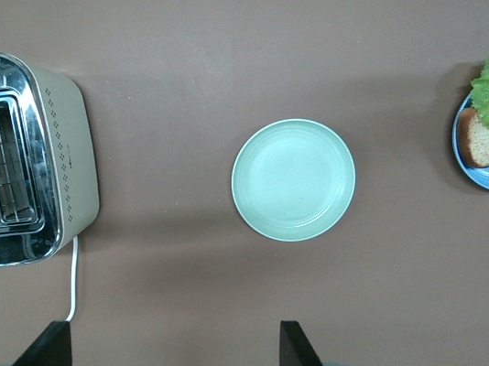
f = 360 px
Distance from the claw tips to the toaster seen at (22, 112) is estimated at 339 millimeters.
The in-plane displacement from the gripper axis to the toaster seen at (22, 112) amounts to 190 millimeters left and 134 millimeters up.
